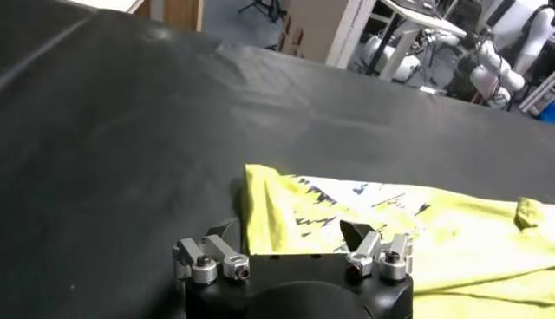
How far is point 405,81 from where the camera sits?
2913 mm

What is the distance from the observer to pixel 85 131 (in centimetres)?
28.5

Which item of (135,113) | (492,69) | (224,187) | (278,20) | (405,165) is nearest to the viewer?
(224,187)

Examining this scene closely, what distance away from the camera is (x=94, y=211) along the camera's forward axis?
23.0 cm

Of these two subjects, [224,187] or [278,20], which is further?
[278,20]

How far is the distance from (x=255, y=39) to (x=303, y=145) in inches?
102.28

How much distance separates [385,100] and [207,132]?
360 millimetres

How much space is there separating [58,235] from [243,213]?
144 millimetres

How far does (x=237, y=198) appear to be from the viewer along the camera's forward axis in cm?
28.1

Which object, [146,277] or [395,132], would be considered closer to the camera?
[146,277]

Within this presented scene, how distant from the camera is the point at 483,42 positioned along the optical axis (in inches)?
60.94

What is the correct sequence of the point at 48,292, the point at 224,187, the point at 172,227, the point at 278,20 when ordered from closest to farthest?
the point at 48,292, the point at 172,227, the point at 224,187, the point at 278,20

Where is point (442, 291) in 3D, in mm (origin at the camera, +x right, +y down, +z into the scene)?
(156, 124, 268)

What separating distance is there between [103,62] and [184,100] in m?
0.122

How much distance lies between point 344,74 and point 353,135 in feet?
0.678

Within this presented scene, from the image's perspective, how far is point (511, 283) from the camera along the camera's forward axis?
10.97 inches

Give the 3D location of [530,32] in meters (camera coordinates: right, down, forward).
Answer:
(1.444, -0.729, 1.617)

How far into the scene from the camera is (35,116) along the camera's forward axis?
11.00 inches

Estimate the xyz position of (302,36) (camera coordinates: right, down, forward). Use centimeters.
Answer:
(12.7, -64.2, 147.9)

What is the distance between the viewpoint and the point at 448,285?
26.5 cm

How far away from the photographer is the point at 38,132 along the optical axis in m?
0.268

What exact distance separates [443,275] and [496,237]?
118mm

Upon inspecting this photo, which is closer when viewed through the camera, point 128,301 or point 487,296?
point 128,301
